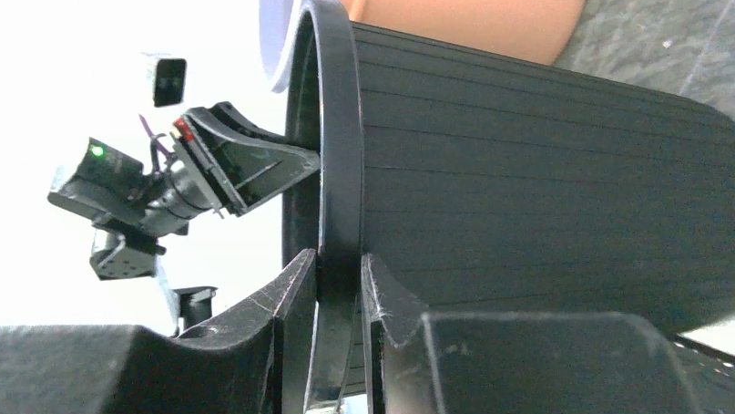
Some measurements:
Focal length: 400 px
Q: Does the bucket @ <516, 24> appear somewhere other than right of the photo's centre?
A: no
Q: Would the bucket @ <516, 24> get closer to the centre if the camera's view shifted left?
A: no
